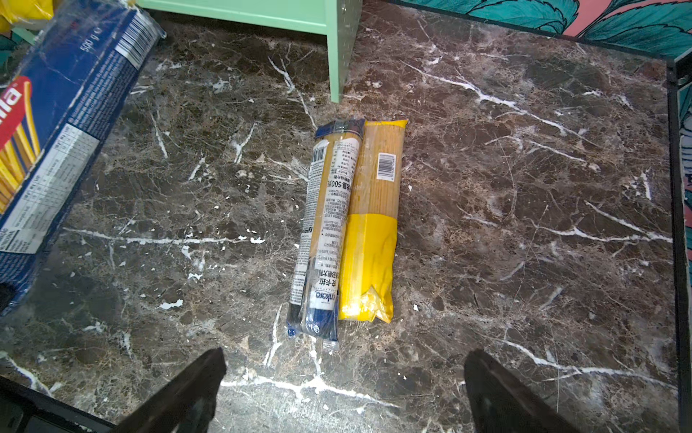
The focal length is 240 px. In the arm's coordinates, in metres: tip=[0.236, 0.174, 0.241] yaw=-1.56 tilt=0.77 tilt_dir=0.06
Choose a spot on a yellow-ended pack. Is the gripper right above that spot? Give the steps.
Yellow-ended pack: at (373, 209)
Going straight down, the gripper lands at: (348, 321)
Gap right in the picture ~ 0.034 m
Gap up in the picture ~ 0.129 m
Picture right, in the arm's axes = (cos(yaw), sin(yaw)) = (cos(-1.56), sin(-1.56)) = (0.011, -1.000)
Picture up, in the arm's axes = (-sin(yaw), cos(yaw)) = (1.000, 0.011)
Move = gap right * picture right + gap up * picture up = 0.034 * (0.011, -1.000) + 0.129 * (1.000, 0.011) = (0.129, -0.033) m
Target = tip + move = (0.236, 0.174) + (0.129, -0.033) = (0.365, 0.141) m
Distance to move = sqrt(0.129**2 + (-0.033)**2) = 0.133 m
Lined up (within 0.02 m)? 0.133 >= 0.02, so no
